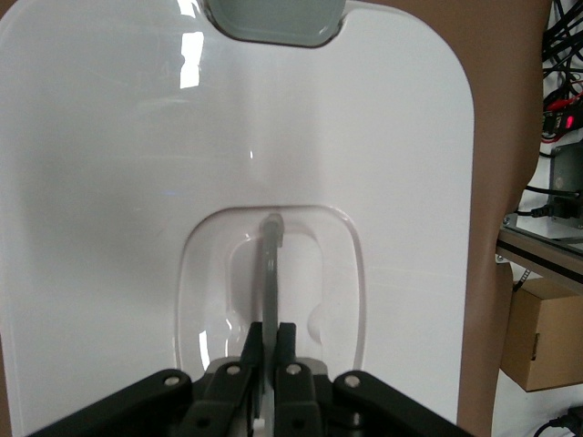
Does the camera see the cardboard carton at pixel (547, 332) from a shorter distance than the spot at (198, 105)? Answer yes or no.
No
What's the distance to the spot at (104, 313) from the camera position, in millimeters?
158 millimeters
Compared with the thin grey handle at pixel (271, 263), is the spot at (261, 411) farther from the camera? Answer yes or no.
No
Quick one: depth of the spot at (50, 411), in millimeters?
165 millimeters
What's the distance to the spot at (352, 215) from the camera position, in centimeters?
18.5 centimeters
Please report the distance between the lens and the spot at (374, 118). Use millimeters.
180 millimeters
